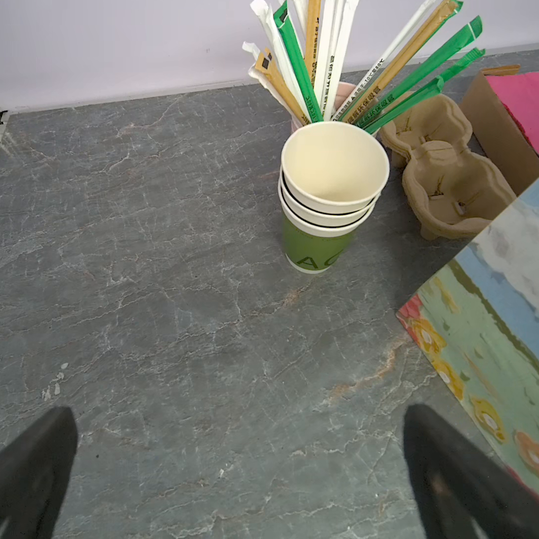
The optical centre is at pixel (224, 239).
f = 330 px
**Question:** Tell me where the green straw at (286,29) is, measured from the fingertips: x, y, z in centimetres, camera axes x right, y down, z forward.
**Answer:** (4.2, -19.7, 15.6)

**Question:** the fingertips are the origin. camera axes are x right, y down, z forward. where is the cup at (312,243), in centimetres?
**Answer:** (7.8, -4.6, 22.4)

